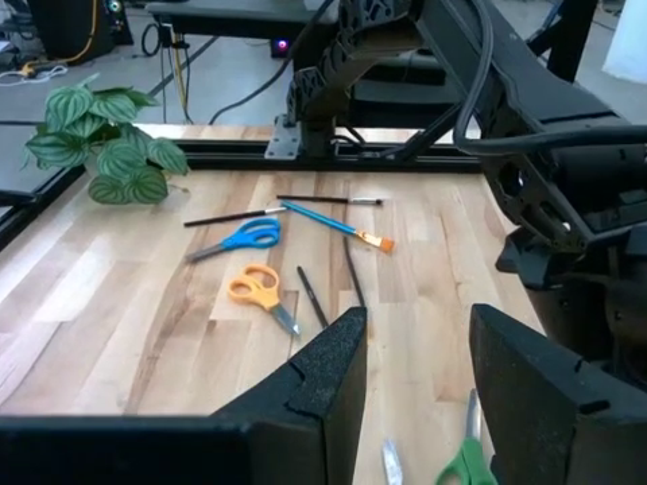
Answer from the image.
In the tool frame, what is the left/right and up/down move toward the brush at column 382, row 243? It's 0.007m to the left and 0.129m down in the gripper's frame.
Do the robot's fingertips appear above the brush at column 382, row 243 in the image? No.
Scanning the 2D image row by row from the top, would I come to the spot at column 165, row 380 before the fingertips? No.
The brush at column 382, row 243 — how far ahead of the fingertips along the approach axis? 0.423m or so.
